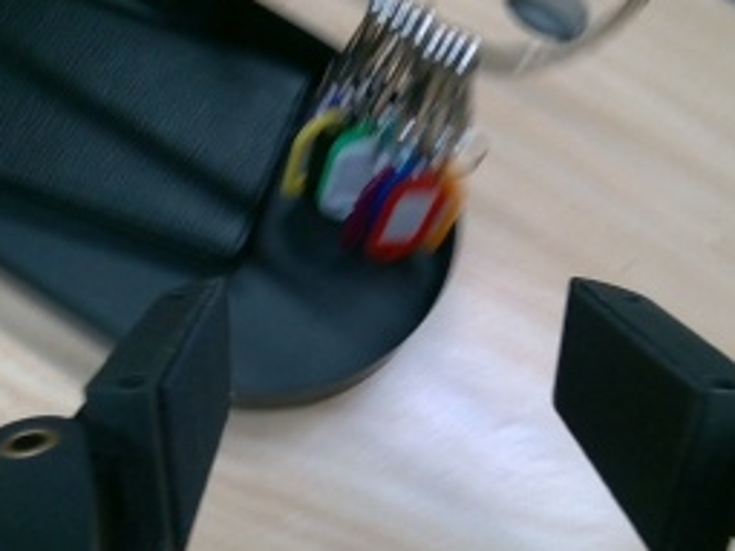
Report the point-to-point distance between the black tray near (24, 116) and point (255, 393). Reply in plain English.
It's about 14.3cm.
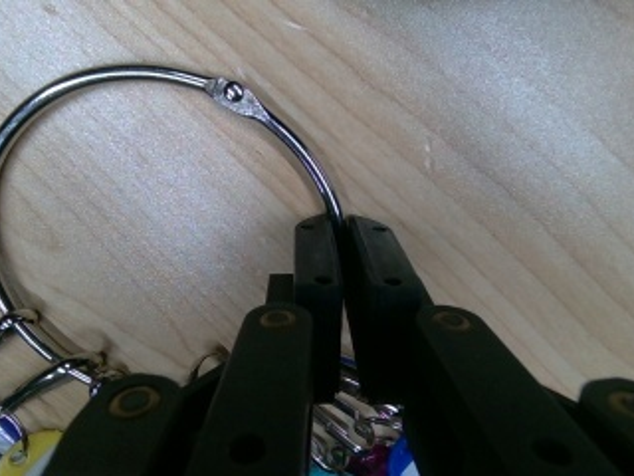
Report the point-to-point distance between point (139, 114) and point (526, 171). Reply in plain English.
It's about 9.0cm.
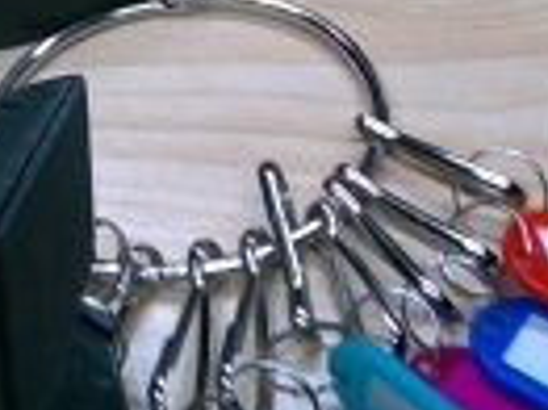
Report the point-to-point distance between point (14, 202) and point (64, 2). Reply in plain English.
It's about 14.9cm.
